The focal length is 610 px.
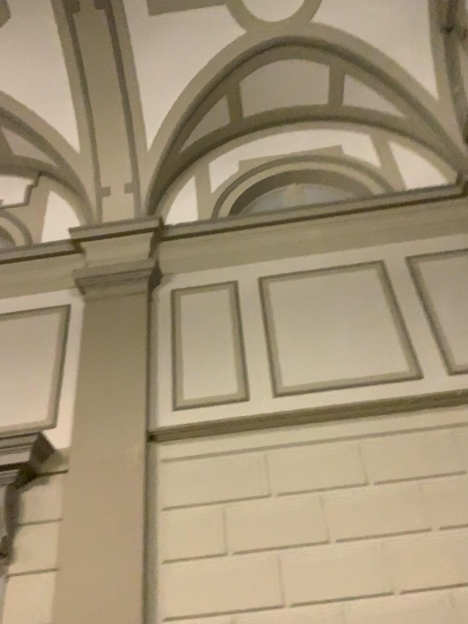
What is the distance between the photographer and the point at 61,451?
4340 millimetres

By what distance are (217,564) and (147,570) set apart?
0.46 metres

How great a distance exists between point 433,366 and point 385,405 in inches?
19.7

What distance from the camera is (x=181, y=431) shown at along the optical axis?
445cm

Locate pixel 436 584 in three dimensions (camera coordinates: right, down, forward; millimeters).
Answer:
(1198, 1617, 3597)

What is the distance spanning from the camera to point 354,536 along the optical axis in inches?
151

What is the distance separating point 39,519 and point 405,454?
8.35 feet

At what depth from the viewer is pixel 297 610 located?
11.8 feet

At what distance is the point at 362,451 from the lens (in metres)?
4.19

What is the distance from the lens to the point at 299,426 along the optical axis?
14.3 feet

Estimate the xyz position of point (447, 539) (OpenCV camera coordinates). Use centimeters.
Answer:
(132, 140, 375)

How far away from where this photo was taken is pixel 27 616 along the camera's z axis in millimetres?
3800

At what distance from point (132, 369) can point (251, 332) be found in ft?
3.31

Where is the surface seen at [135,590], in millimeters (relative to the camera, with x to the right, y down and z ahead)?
(-596, 1689, 3679)

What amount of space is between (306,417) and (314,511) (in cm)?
69

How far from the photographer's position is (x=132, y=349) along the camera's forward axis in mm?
4883

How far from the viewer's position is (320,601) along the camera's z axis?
3623 millimetres

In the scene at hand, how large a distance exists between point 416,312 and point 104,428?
2587 millimetres
